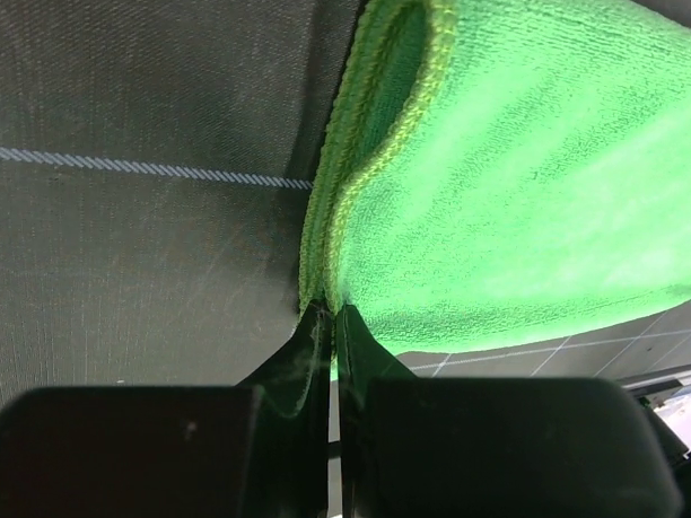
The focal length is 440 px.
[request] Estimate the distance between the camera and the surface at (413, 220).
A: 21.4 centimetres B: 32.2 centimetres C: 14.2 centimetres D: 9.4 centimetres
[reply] C
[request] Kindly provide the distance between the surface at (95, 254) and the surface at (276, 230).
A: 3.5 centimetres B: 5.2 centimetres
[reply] B
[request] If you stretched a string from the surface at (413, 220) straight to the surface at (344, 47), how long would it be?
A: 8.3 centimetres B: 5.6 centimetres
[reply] B
